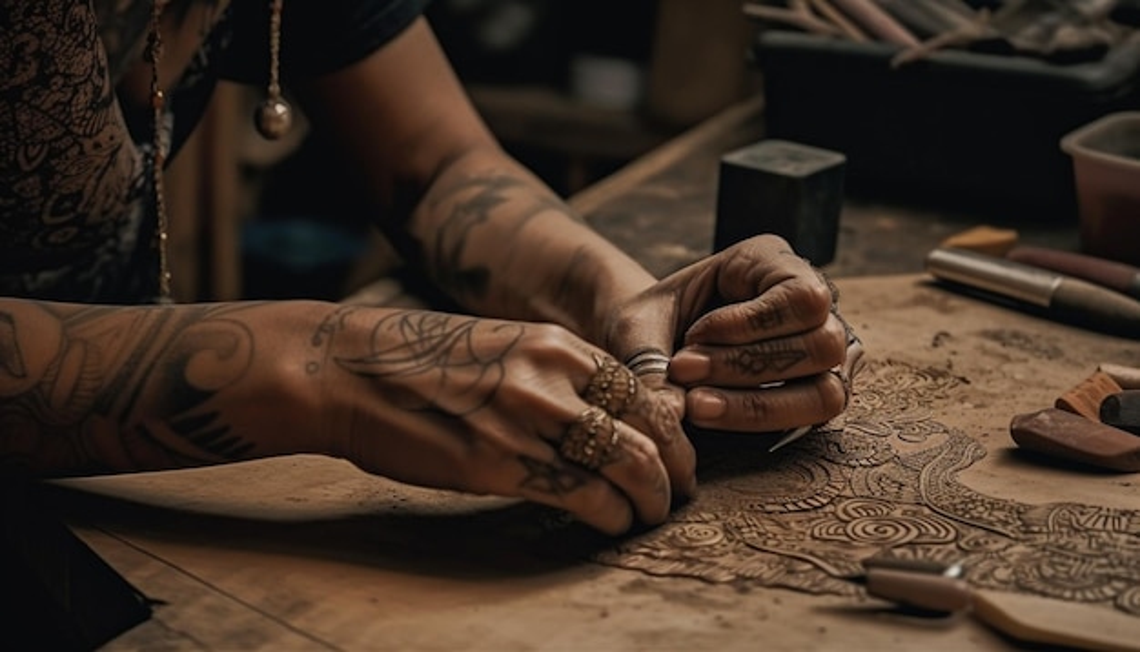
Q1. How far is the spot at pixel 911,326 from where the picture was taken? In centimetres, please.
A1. About 112.0 cm.

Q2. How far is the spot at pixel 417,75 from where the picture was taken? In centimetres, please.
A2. About 117.0 cm.

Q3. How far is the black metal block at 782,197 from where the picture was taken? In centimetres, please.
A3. About 116.0 cm.

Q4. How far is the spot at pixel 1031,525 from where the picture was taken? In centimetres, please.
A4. About 90.4 cm.

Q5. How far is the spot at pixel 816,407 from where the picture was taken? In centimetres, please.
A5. About 94.8 cm.

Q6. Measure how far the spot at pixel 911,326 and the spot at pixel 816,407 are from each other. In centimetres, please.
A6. My estimate is 18.5 cm.

